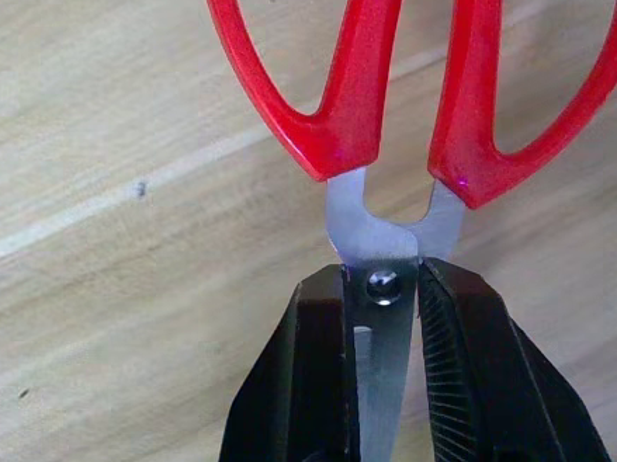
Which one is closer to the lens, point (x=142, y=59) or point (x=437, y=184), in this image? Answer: point (x=437, y=184)
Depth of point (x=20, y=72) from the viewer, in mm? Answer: 148
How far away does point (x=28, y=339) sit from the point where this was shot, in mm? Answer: 139
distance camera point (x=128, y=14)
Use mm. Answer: 147
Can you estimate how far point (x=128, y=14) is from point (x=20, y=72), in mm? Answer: 32
